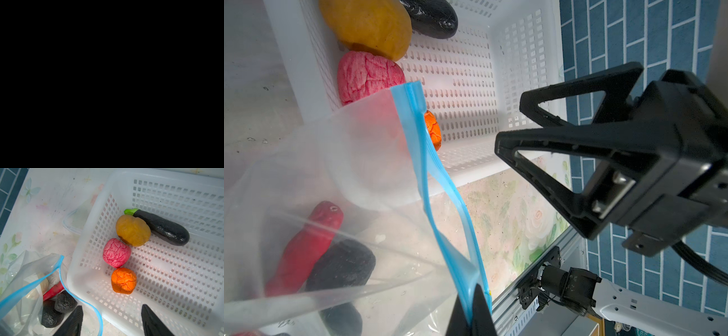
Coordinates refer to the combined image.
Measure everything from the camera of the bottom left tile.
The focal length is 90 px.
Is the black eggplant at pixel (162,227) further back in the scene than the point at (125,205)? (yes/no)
no
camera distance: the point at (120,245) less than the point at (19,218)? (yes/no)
yes
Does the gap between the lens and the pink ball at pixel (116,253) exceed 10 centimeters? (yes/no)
yes
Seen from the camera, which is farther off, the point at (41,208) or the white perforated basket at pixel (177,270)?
I'd go with the point at (41,208).
